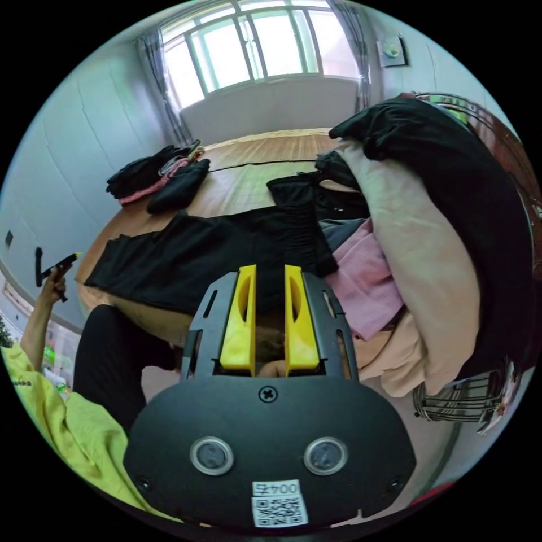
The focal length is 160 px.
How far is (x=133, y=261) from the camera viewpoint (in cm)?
43.9

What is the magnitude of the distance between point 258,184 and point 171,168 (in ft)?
2.231

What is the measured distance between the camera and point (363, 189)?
31.2 cm

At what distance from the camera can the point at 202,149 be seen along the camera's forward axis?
115.9 centimetres

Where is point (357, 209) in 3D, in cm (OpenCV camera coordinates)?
(24.4, -19.4, 39.7)

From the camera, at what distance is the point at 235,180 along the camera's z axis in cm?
64.8

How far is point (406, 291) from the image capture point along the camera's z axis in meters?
0.197

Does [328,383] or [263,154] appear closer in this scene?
[328,383]

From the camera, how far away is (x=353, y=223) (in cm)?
34.3

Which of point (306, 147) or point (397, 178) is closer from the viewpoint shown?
point (397, 178)

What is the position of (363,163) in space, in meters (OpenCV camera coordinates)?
(0.248, -0.306, 0.324)

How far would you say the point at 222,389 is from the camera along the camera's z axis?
45 mm

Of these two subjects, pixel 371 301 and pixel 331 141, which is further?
pixel 331 141

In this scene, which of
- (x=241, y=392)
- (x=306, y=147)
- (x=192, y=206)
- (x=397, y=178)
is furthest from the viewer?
(x=306, y=147)

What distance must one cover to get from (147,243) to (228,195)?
14.37 inches

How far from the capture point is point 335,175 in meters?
0.442

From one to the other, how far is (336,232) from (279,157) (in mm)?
685

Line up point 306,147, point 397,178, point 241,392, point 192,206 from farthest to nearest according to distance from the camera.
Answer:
point 306,147, point 192,206, point 397,178, point 241,392

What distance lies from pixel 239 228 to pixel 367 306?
0.341m

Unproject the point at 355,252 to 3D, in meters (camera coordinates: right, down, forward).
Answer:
(0.161, -0.047, 0.280)

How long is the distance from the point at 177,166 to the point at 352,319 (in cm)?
121.3

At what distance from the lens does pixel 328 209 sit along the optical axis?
0.422 m

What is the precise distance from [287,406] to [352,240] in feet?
1.075
